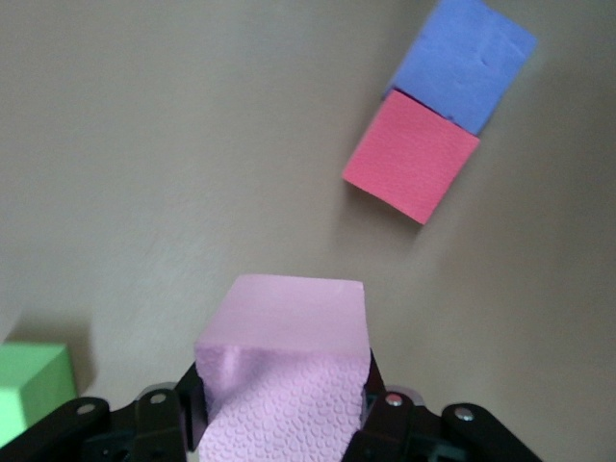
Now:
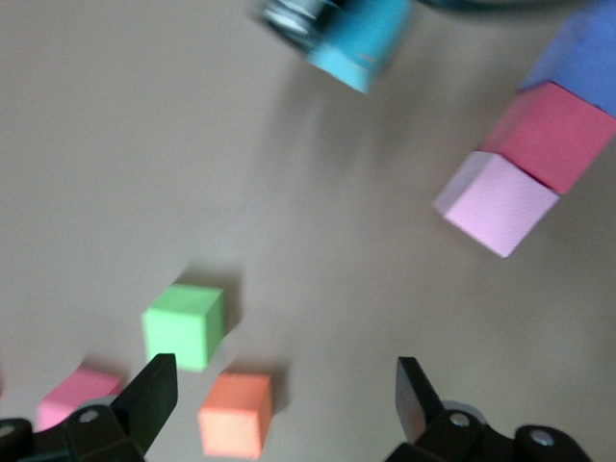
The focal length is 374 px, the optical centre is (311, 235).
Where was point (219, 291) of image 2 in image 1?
[61, 347]
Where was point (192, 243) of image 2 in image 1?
[22, 291]
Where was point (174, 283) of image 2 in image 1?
[7, 340]
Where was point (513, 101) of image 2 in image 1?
[376, 111]
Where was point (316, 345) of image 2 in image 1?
hidden
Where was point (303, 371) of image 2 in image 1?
hidden
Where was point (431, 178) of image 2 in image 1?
[294, 204]
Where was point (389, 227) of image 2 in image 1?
[252, 263]
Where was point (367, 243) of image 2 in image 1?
[229, 283]
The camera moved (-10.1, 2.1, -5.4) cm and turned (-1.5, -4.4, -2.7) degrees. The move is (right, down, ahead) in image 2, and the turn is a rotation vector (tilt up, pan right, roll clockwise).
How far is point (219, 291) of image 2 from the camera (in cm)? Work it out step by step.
In image 1: (61, 347)
Lens distortion: small
Without the rotation = (61, 347) rotated by (1.5, 4.4, 2.7) degrees = (98, 321)
Parallax in x = 98 − 219 = -121 px
Pixels from centre = 98 − 311 = -213 px
Depth = (focal length × move right − pixels from centre × move ahead) ÷ parallax = (374 × (-10.1) − (-213) × (-5.4)) ÷ (-121) = (-3777.4 − 1150.2) ÷ (-121) = -4927.6 ÷ (-121) = 40.7 cm
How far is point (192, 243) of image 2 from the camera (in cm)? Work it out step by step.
In image 1: (22, 291)
Lens distortion: small
Without the rotation = (22, 291) rotated by (1.5, 4.4, 2.7) degrees = (64, 266)
Parallax in x = 64 − 192 = -128 px
Pixels from centre = 64 − 311 = -247 px
Depth = (focal length × move right − pixels from centre × move ahead) ÷ parallax = (374 × (-10.1) − (-247) × (-5.4)) ÷ (-128) = (-3777.4 − 1333.8) ÷ (-128) = -5111.2 ÷ (-128) = 39.9 cm
